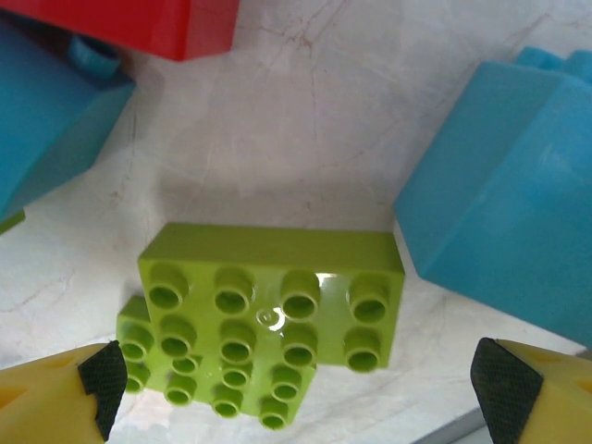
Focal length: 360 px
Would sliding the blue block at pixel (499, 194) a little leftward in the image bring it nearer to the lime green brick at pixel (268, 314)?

yes

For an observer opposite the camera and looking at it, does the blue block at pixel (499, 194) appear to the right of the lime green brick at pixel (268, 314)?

no

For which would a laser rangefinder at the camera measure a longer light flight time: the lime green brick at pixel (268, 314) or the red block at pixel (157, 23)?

the lime green brick

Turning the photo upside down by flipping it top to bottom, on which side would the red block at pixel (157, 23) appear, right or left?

left

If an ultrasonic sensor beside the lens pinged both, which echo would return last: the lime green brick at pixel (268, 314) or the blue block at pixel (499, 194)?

the lime green brick

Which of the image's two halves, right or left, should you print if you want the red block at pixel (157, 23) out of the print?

right

